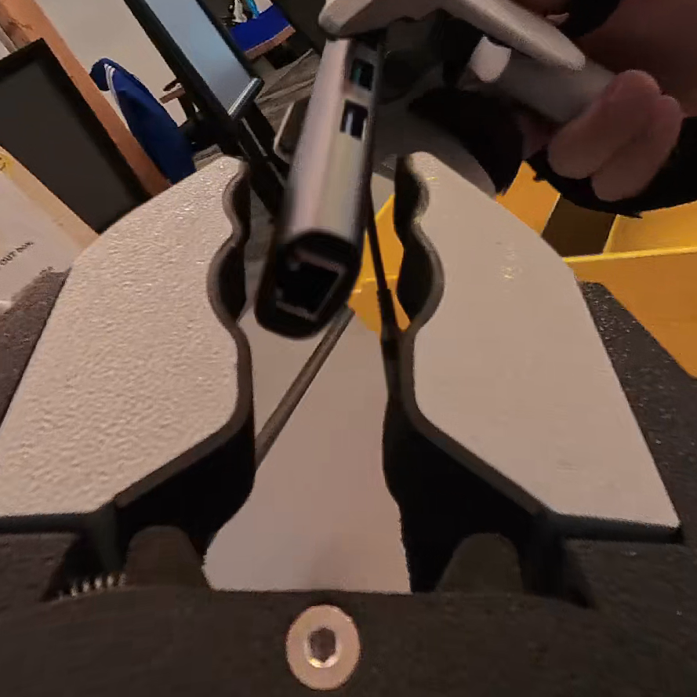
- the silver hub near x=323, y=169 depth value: 11cm
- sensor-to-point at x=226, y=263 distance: 10cm
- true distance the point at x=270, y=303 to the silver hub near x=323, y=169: 3cm
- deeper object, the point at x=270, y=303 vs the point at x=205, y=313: The point at x=270, y=303
